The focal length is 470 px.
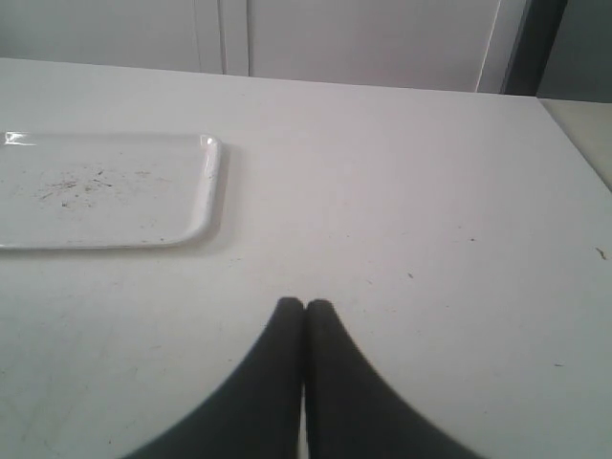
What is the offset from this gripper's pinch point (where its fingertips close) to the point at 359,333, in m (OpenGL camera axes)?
(0.037, -0.052, -0.200)

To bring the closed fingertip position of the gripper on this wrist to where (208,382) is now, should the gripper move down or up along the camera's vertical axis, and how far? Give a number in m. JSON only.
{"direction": "down", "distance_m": 0.073}

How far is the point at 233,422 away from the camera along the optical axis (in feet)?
0.22

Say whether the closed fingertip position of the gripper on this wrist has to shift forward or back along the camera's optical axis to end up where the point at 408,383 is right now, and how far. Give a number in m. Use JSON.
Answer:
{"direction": "forward", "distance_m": 0.170}

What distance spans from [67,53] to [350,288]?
116.8cm

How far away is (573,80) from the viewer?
97.8cm

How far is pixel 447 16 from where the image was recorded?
1021mm

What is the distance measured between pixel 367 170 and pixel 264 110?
18.9cm

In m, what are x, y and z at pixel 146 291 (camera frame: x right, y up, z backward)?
(-0.116, -0.060, -0.347)

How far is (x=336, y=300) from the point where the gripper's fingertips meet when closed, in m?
0.23

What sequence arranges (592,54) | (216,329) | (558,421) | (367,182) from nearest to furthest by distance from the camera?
1. (558,421)
2. (216,329)
3. (367,182)
4. (592,54)

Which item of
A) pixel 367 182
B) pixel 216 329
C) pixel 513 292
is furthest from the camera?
pixel 367 182

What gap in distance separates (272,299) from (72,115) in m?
0.40

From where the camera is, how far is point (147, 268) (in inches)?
14.42

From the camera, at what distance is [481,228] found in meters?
0.42

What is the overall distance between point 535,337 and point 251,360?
0.968ft

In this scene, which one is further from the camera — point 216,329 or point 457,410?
point 216,329

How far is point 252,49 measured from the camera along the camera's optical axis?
3.703ft

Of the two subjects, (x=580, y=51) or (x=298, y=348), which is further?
(x=580, y=51)

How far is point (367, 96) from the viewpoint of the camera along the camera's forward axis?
66.3 centimetres

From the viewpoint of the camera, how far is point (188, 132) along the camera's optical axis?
0.56m

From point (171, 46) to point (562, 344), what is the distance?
1107 mm

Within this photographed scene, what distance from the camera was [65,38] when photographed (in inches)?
47.03

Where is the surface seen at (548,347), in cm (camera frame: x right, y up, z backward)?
(16.2, -9.2, -31.6)

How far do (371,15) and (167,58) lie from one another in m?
0.52

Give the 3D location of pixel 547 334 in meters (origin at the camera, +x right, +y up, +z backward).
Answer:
(0.166, -0.086, -0.325)

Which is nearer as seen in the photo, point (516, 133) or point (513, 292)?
point (513, 292)
